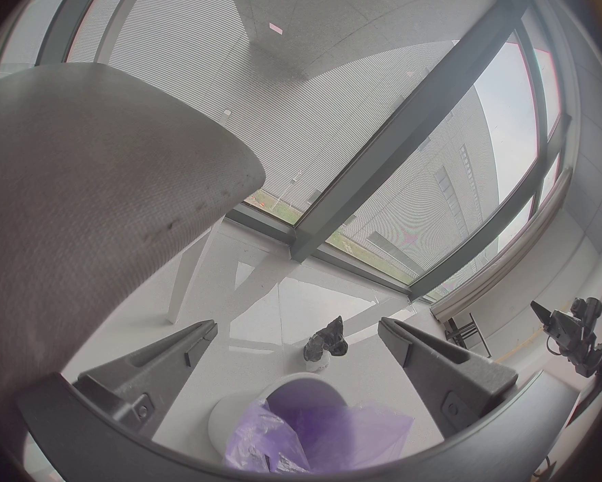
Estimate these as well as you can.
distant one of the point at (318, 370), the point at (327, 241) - the point at (327, 241)
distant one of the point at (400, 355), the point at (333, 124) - the point at (333, 124)
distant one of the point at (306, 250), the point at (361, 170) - the point at (306, 250)
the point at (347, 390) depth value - 51.7 centimeters
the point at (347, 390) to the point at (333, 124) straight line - 96.2 centimeters
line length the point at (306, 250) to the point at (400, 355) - 67.9 centimeters
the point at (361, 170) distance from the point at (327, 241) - 44.7 centimeters
